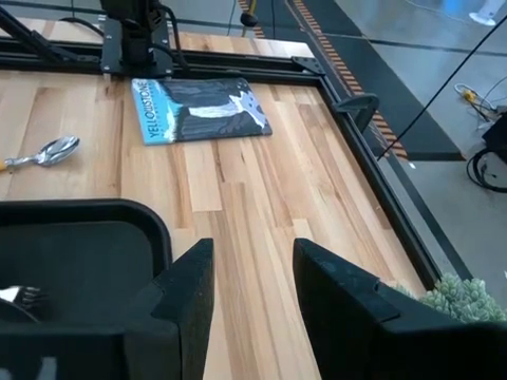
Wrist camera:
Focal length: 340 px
fingertips to the spoon located at (x=55, y=152) under 32 cm?
no
